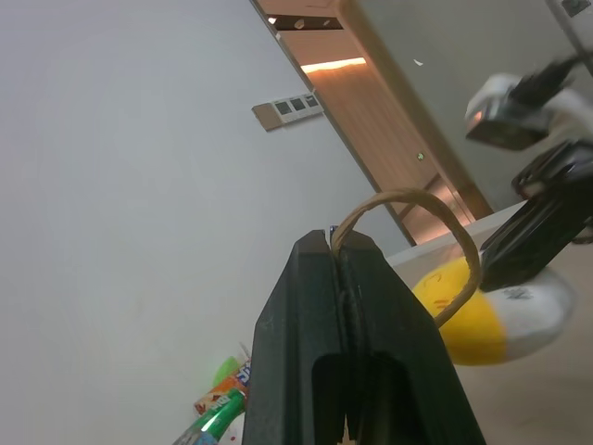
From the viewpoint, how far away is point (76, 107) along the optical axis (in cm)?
80.8

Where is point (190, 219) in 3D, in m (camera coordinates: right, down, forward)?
(-0.249, -0.009, 0.851)

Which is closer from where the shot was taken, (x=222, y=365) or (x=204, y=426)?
(x=204, y=426)

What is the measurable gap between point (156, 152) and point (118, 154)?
0.084m

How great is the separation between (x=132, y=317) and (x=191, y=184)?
341mm

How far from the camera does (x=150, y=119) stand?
888mm

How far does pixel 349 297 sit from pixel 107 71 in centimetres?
100.3

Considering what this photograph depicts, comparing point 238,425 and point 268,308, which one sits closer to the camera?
point 268,308

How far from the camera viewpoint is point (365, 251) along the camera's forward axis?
77mm

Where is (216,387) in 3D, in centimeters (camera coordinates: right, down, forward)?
(-14.4, 29.4, 64.6)

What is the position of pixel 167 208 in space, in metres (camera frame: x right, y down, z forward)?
(-0.297, -0.034, 0.832)

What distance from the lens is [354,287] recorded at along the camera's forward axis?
0.068 m

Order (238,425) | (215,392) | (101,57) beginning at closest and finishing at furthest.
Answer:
(238,425) < (215,392) < (101,57)

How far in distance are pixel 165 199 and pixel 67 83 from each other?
34.2cm

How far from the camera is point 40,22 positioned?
828 mm

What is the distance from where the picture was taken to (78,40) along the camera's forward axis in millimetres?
858

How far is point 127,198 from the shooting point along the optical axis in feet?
2.610

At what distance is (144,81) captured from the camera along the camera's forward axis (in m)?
0.916

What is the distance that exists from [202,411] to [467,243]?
63.5 centimetres

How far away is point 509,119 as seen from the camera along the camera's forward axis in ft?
0.654

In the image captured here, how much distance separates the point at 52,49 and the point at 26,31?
0.202ft

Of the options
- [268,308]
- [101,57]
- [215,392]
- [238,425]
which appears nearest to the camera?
[268,308]
